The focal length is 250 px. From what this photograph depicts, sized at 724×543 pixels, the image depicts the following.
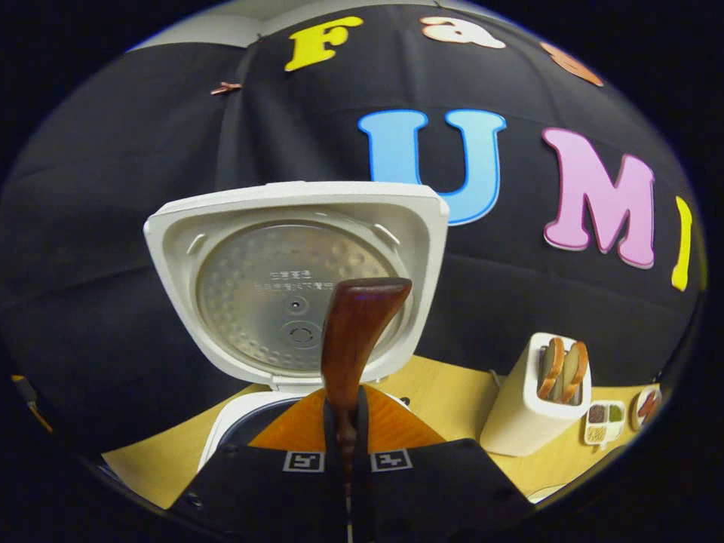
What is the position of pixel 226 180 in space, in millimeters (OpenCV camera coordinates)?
(-401, -315, 598)

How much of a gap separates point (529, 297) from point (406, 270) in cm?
43.8

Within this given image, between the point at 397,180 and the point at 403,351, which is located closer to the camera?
the point at 403,351

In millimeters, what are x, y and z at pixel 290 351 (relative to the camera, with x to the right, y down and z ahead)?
(-70, 91, 221)

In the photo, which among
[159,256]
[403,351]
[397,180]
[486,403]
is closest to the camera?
[159,256]

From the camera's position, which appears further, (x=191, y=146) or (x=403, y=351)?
(x=191, y=146)

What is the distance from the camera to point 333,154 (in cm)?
54.0

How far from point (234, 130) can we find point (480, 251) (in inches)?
30.26

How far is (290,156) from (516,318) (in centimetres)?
72.5

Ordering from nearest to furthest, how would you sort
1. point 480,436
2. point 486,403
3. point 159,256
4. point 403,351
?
point 159,256, point 403,351, point 480,436, point 486,403

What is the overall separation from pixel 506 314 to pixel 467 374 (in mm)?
180

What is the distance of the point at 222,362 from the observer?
205mm

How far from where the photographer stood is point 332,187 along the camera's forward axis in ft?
0.52

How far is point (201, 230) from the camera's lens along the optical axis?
147 millimetres

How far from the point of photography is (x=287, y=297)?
7.47 inches

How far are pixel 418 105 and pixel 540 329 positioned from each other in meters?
0.67

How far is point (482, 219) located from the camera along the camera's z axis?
1.511ft

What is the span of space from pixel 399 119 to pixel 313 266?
0.50 meters

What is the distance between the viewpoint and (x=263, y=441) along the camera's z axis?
2.69 inches

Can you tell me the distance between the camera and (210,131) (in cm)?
53.6

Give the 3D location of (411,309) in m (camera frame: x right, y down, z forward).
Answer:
(0.043, 0.037, 0.202)

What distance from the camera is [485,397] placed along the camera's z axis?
386 mm

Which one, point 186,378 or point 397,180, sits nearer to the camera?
point 397,180
